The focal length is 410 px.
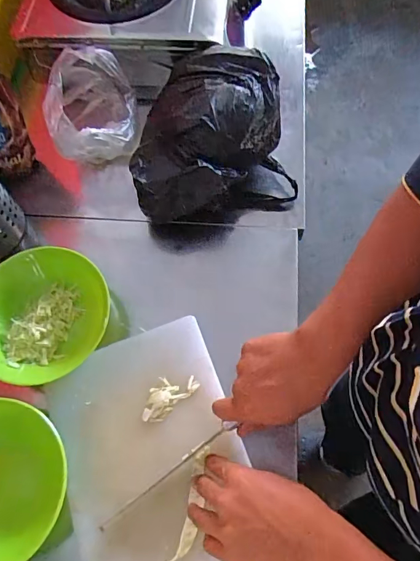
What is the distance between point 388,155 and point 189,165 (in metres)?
1.287

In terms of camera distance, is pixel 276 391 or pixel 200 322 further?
pixel 200 322

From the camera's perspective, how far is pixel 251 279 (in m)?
0.623

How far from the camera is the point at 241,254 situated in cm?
61.1

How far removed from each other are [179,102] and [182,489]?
0.482 metres

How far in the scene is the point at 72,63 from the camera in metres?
0.594

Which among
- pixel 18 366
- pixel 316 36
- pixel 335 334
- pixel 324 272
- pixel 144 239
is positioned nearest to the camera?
pixel 335 334

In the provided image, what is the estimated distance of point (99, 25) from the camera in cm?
61.9

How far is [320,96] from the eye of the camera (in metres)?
1.606

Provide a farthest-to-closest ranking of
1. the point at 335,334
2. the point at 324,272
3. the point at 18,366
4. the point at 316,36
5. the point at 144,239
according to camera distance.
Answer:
the point at 316,36 > the point at 324,272 > the point at 144,239 > the point at 18,366 > the point at 335,334

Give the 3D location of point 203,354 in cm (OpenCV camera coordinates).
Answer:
(-0.8, 9.4, 52.3)

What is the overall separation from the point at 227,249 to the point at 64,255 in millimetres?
227

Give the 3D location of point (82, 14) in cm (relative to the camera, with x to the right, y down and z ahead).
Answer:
(-19.2, -39.8, 62.4)

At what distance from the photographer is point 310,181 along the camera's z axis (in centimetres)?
152.3

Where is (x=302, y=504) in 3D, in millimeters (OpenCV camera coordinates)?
(80, 194, 358)

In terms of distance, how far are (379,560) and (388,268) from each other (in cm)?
24.3

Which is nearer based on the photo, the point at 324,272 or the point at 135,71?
the point at 135,71

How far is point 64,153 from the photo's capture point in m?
0.571

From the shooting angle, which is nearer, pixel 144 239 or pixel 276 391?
pixel 276 391

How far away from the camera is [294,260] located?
0.611m

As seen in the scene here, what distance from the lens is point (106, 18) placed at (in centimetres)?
62.1

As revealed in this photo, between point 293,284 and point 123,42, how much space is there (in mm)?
433

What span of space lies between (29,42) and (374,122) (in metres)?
1.342
